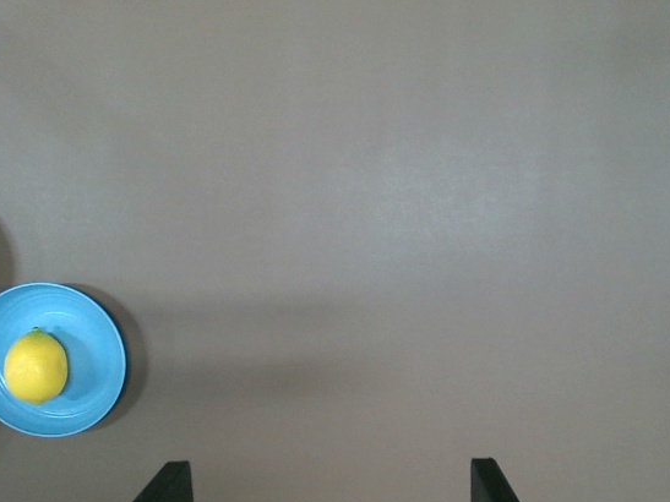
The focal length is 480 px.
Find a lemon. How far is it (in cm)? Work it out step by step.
Position in the image: (36, 361)
Opposite edges: (12, 345), (59, 392)
Span in pixels = sqrt((59 - 12)^2 + (392 - 345)^2) = 66 px
Physical span ≈ 7.8 cm
Depth = focal length * physical span / span in pixels = 480 * 7.8 / 66 = 56.7 cm
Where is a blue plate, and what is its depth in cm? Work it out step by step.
Position in the image: (60, 310)
Opposite edges: (47, 283), (47, 436)
Span in pixels = 436 - 283 = 153 px
Physical span ≈ 19.8 cm
Depth = focal length * physical span / span in pixels = 480 * 19.8 / 153 = 62.1 cm
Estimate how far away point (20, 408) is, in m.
0.608
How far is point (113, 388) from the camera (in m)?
0.600
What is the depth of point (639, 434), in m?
0.631
